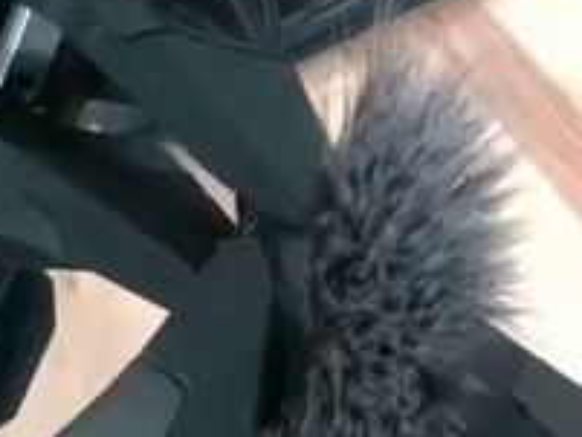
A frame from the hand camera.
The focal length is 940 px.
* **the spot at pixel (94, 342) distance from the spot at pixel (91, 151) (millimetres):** 290
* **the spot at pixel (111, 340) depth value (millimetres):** 435
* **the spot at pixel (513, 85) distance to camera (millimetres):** 463
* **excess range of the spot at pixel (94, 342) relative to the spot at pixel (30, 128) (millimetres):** 276
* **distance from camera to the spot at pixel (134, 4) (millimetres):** 132
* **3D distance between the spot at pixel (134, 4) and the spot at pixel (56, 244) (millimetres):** 40
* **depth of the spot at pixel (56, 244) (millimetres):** 145
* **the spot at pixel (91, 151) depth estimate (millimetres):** 161
